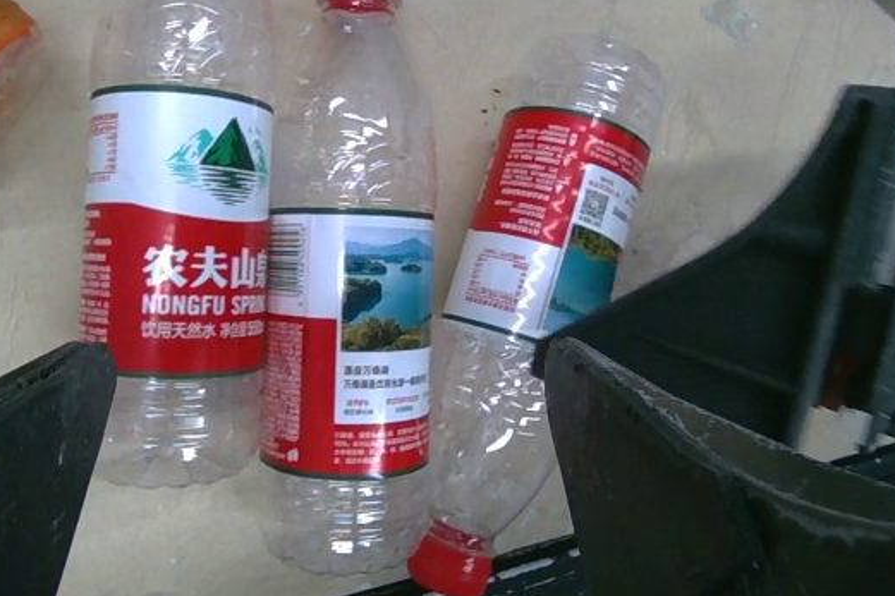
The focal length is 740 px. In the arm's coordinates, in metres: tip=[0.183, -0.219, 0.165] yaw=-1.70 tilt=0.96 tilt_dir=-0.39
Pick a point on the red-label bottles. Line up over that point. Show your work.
Red-label bottles: at (346, 313)
Where the gripper would land: (233, 328)
Offset right in the image ≈ 0.038 m
Offset up in the image ≈ 0.005 m
Image right, in the arm's axes = (cos(yaw), sin(yaw)) = (cos(-1.70), sin(-1.70)) = (-0.129, -0.992)
Image up, in the arm's axes = (-sin(yaw), cos(yaw)) = (0.992, -0.129)
Move = offset right · image right + offset up · image up = 0.038 · (-0.129, -0.992) + 0.005 · (0.992, -0.129) = (0.000, -0.038) m
New position = tip + move = (0.183, -0.219) + (0.000, -0.038) = (0.183, -0.257) m
Distance to move = √(0.000² + (-0.038)²) = 0.038 m
Lined up already (within 0.02 m)? 0.038 ≥ 0.02, so no
